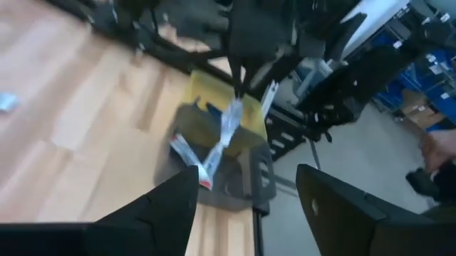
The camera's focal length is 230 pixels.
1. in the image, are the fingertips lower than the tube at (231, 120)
yes
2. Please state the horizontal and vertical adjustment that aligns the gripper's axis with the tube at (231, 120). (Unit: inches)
0.3 left, 2.1 down
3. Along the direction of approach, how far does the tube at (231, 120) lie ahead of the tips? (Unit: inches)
9.8
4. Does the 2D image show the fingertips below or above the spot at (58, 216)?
above
